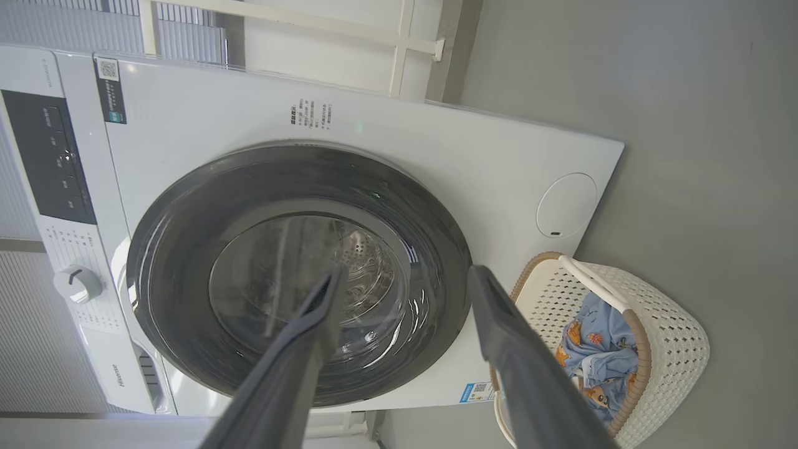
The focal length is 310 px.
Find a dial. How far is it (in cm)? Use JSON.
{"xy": [78, 284], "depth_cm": 37.5}
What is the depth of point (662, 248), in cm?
39.6
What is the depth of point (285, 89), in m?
0.325
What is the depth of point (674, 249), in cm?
38.2
